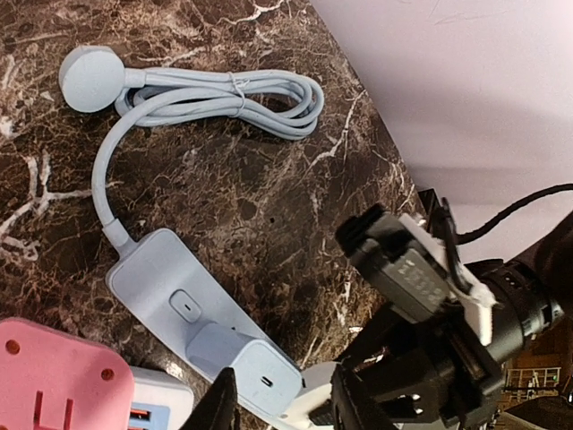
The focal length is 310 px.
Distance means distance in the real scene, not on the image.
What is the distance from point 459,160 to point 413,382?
0.463 m

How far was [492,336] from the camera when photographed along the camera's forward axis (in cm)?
12.7

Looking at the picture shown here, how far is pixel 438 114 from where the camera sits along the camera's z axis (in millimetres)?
437

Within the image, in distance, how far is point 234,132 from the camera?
0.224m

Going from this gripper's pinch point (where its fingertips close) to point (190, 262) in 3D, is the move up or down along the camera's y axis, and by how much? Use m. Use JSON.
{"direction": "up", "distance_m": 0.030}

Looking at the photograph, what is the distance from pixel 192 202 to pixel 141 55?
11.1 cm

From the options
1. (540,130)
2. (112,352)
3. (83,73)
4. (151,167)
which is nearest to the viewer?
(112,352)

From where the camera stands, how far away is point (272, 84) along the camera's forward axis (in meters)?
0.227

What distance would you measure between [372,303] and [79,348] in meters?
0.289

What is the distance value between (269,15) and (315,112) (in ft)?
0.423

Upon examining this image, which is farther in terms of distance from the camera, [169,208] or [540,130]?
[540,130]

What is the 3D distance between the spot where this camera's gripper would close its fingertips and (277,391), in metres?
0.042

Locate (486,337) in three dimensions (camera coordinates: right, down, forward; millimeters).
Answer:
(105, 61, 123)

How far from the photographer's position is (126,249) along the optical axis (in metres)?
0.141

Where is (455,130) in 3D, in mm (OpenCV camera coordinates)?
(293, -142, 440)

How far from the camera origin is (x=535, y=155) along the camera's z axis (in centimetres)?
38.3

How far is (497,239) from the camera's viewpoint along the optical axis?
0.531 meters

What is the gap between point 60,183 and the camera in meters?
0.135

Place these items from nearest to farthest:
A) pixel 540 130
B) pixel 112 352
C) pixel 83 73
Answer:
pixel 112 352, pixel 83 73, pixel 540 130

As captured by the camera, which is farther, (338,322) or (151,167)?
(338,322)

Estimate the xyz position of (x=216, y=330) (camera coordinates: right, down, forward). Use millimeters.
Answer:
(-31, 57, 143)

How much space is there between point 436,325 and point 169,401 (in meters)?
0.143

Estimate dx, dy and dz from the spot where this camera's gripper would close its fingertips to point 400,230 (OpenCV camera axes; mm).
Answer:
(43, -48, 17)

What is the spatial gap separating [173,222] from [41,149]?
0.298 feet

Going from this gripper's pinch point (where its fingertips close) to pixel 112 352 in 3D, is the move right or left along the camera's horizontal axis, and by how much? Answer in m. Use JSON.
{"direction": "left", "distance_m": 0.069}

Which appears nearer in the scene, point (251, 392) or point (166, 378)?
point (251, 392)

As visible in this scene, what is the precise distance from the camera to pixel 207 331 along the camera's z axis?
5.73 inches
